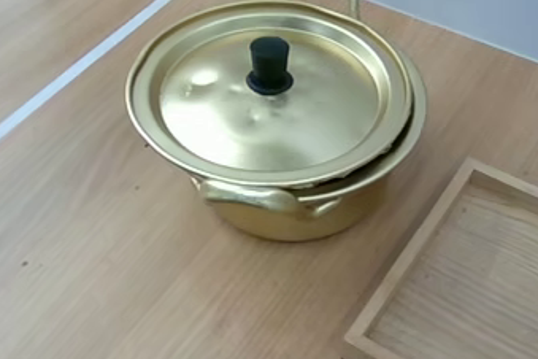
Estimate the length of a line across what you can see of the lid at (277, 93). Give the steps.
Real span ~ 17.0 cm
Edge pixels: (127, 93), (411, 93)
Span in the image = 411 - 127 = 284 px
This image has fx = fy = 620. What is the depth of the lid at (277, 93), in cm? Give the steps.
Distance from the camera = focal length * real span / span in the image = 620 * 17.0 / 284 = 37.1 cm
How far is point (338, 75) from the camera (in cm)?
38.0
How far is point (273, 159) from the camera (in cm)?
34.4
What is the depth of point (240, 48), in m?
0.398
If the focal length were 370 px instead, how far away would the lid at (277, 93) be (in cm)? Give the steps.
Distance from the camera = focal length * real span / span in the image = 370 * 17.0 / 284 = 22.1 cm
